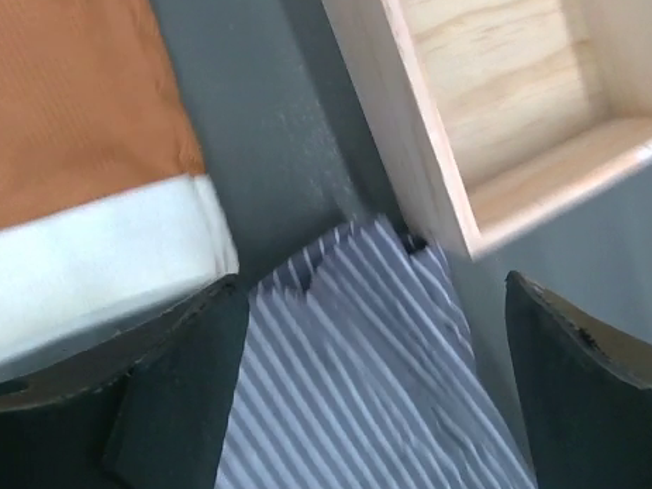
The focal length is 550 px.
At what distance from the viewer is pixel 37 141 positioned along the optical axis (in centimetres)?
17.9

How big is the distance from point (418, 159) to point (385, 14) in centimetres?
4.9

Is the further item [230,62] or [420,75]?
[230,62]

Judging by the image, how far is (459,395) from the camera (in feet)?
0.816

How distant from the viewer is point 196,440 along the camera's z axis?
11.4 cm

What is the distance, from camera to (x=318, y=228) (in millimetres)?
217

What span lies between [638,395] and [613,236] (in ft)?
0.704

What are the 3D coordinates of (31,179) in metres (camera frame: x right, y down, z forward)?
(-0.093, -0.021, 0.180)

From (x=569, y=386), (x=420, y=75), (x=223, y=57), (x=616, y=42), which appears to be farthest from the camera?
(x=616, y=42)

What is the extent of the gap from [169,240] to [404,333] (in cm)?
10.4

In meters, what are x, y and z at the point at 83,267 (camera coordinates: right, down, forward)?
(-0.080, 0.007, 0.189)

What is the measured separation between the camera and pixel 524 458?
0.877ft

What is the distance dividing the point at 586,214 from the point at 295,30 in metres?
0.159

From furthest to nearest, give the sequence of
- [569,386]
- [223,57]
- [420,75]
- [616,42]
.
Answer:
[616,42]
[223,57]
[420,75]
[569,386]

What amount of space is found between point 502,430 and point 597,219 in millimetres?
111

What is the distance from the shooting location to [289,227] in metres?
0.213

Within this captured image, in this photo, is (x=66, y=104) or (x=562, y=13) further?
(x=562, y=13)

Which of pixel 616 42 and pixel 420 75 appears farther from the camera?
pixel 616 42

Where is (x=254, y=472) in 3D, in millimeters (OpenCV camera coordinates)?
(-28, 91, 226)

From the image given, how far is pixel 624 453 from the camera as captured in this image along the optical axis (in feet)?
0.248

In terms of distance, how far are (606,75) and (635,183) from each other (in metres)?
0.059

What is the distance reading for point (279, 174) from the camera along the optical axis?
208mm

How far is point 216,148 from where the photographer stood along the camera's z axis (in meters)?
0.200
